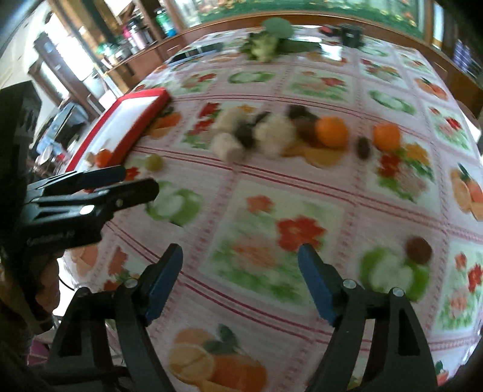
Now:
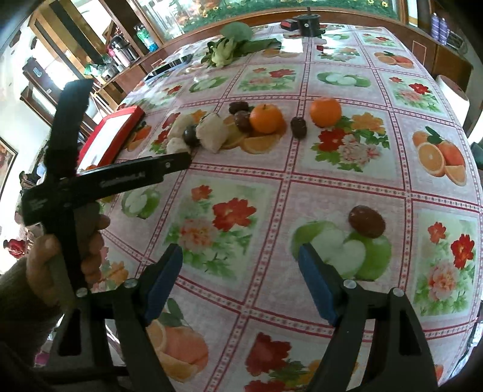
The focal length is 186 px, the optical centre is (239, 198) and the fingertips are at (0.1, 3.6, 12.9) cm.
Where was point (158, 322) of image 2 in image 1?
[203, 350]
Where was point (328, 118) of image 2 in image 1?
[390, 143]
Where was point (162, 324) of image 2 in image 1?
[211, 353]
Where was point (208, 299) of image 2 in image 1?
[271, 326]
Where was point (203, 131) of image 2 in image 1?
[267, 133]
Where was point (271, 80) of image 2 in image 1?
[324, 87]
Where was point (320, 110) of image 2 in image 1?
[384, 134]
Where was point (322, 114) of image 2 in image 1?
[386, 138]
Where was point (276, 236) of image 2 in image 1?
[345, 261]
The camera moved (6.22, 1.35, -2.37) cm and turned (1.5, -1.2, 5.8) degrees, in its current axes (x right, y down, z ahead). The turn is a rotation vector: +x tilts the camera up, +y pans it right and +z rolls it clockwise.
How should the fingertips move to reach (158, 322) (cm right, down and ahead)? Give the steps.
Same point in image 1: (203, 350)
Lens distortion: too large to triangulate
Estimated depth ≈ 13.6 cm
Right of the camera ≈ -7.7 cm
Down from the camera ≈ 11.8 cm
From the fingertips = (right, down, depth) - fingertips = (-7.7, 11.8, 13.6) - (0.1, 3.6, 12.9) = (-7.8, 8.2, 0.7) cm
Would closing now pinch that exact spot? no
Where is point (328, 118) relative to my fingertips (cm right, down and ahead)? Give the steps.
Same point in image 1: (390, 143)
Lens distortion: too large to triangulate
Estimated depth ≈ 15.7 cm
Right of the camera ≈ 8.8 cm
Down from the camera ≈ -8.0 cm
From the fingertips = (right, down, depth) - fingertips = (8.8, -8.0, 15.7) - (0.1, 3.6, 12.9) = (8.7, -11.6, 2.8) cm
Would closing now pinch that exact spot? no
